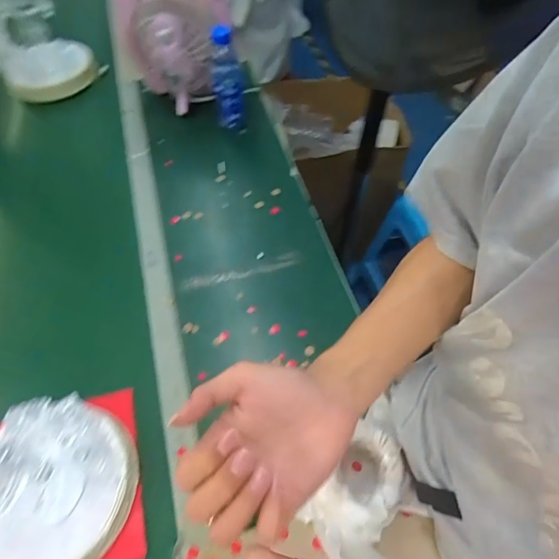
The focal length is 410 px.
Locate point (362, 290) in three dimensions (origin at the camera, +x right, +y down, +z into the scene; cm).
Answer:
(28.1, 3.7, 139.2)

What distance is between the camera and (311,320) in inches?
26.82

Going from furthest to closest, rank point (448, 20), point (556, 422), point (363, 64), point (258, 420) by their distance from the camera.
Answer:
point (363, 64) → point (448, 20) → point (258, 420) → point (556, 422)

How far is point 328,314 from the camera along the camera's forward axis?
68.5 centimetres

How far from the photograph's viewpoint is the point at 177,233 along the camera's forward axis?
809 millimetres

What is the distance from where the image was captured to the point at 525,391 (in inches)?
9.99

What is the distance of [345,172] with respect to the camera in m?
1.21

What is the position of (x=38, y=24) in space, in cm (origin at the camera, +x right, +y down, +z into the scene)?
(-60.7, -64.2, 103.9)

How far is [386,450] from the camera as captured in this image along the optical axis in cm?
52.7

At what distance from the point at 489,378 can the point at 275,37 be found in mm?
1442

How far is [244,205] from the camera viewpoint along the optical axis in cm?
84.9

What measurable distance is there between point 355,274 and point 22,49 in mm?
1126

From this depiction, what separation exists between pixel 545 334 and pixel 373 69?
57.7 centimetres

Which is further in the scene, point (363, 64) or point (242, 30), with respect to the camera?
point (242, 30)

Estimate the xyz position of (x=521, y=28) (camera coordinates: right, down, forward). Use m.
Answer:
(0.339, -0.352, 0.579)

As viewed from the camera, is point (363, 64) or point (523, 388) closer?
point (523, 388)

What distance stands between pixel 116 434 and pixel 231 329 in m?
0.23

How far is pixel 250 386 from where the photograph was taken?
28.1 cm

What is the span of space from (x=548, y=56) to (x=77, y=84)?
1.23 m

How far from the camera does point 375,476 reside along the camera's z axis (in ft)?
1.83

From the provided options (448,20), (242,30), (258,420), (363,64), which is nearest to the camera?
(258,420)

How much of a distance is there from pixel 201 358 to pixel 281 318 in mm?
146

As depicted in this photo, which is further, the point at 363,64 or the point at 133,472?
the point at 363,64
